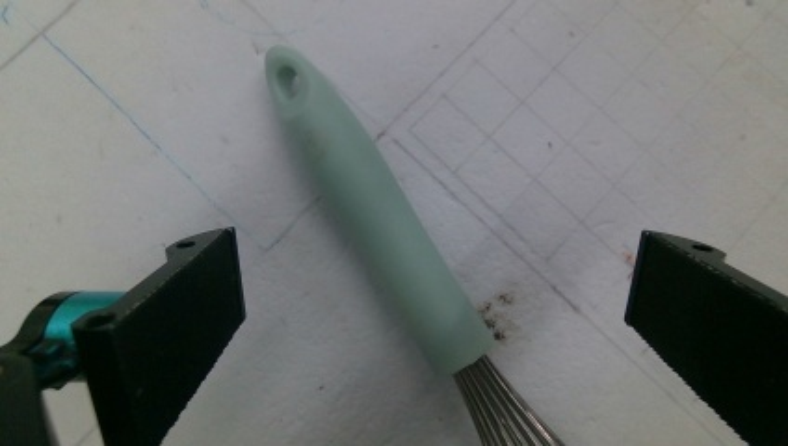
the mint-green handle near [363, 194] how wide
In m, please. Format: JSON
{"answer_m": 0.023}
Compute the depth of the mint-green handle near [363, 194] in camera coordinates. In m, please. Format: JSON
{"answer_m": 0.132}
